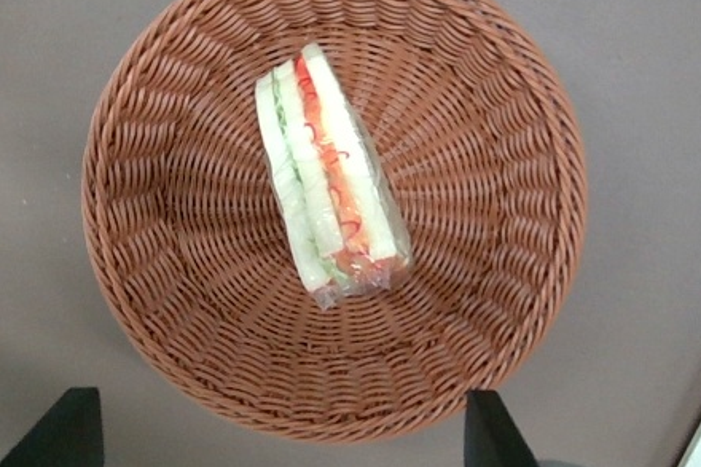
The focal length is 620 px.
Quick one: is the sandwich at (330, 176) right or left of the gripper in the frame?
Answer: right
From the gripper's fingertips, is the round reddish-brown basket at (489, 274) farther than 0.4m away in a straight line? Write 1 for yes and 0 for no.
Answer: 0
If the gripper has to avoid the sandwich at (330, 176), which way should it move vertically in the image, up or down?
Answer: down
